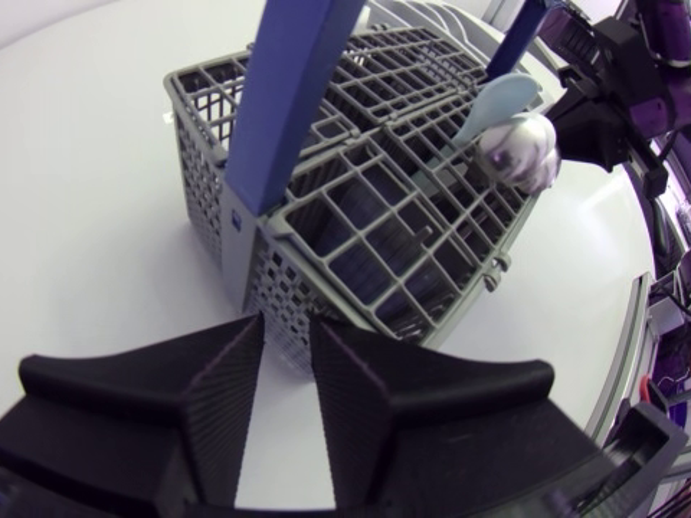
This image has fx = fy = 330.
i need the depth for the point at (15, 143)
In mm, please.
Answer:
177 mm
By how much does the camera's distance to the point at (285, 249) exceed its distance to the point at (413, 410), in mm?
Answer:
60 mm
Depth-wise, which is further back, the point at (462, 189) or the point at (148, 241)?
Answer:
The point at (148, 241)
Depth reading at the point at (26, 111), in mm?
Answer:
193 mm
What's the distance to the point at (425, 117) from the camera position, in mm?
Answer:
154 mm
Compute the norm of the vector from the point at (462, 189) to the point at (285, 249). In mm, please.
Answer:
95 mm
